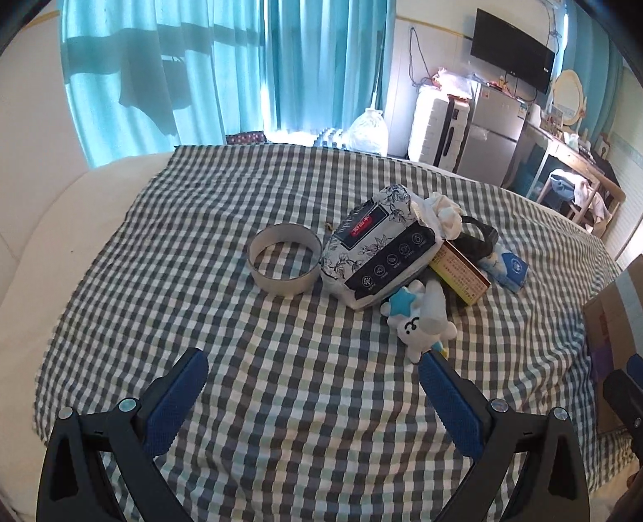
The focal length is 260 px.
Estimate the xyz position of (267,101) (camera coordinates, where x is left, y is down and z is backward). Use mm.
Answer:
(411, -1282, -1727)

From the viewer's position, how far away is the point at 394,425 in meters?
0.179

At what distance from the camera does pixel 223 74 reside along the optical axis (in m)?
1.152

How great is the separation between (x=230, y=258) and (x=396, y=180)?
0.275 m

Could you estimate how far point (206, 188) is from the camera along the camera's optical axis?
37.7 cm

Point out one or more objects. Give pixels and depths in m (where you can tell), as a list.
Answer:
- white plush toy [423, 322]
- tape ring [284, 258]
- checked cloth [306, 401]: 0.193 m

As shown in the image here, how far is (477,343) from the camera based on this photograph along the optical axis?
0.750 ft

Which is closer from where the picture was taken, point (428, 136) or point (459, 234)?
point (459, 234)

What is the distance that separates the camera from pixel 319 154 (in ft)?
1.304

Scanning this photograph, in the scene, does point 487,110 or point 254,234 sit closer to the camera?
point 254,234

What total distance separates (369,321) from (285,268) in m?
0.109

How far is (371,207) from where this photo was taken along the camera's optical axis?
22.9 centimetres

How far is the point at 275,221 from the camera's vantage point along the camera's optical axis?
0.330 meters

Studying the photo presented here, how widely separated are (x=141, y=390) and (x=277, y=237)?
23.4cm

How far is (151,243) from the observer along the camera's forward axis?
30.6 cm

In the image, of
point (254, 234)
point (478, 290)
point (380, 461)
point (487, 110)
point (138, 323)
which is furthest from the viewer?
point (487, 110)

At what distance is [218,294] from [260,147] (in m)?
0.283

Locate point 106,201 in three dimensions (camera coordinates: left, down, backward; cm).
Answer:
(42.2, -12.9, -36.7)
